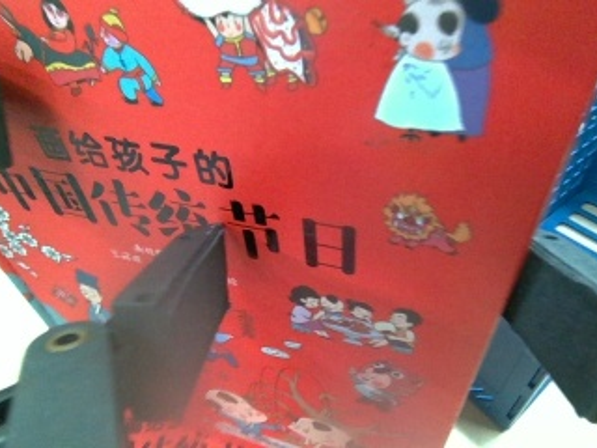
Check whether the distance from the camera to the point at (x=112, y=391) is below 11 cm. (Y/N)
Y
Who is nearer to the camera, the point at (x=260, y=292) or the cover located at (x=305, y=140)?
the cover located at (x=305, y=140)
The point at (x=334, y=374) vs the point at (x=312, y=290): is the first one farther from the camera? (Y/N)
Y
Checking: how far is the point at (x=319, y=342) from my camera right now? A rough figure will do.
~13 cm
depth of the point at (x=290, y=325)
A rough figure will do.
~11 cm
